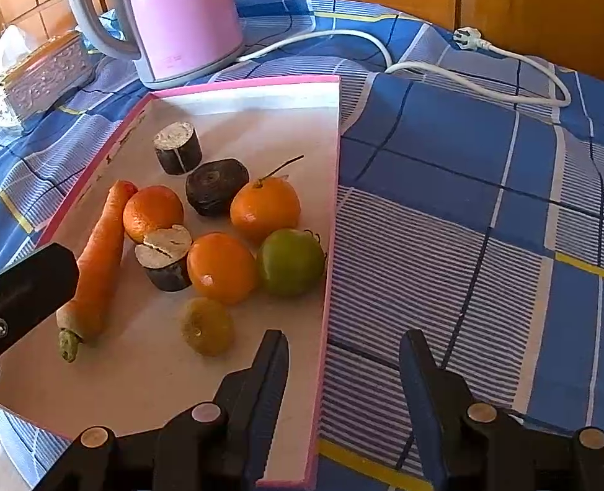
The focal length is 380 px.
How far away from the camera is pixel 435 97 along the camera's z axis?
293 mm

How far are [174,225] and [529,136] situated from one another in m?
0.272

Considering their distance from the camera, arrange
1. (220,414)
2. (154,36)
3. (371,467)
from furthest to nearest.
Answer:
(154,36) > (371,467) > (220,414)

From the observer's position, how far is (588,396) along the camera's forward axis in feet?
0.444

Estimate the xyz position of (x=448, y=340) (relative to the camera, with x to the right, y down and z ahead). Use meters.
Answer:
(0.070, 0.047, 0.172)

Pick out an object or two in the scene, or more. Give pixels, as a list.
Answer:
- pink tray (330, 202)

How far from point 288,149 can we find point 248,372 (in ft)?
0.696

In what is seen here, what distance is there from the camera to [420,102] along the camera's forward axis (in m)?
0.293

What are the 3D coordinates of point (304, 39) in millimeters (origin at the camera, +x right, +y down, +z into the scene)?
(-2, -252, 421)

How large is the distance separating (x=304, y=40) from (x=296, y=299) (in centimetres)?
36.3

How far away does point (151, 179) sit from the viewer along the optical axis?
0.279 meters

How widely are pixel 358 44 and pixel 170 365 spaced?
0.404 meters

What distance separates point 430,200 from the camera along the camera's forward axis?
23.7 cm

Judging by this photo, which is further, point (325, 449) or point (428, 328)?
point (428, 328)

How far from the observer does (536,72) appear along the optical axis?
0.328 metres

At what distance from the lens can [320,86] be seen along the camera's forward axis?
0.299 m

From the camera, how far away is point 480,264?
7.79 inches

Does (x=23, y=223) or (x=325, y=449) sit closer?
(x=325, y=449)
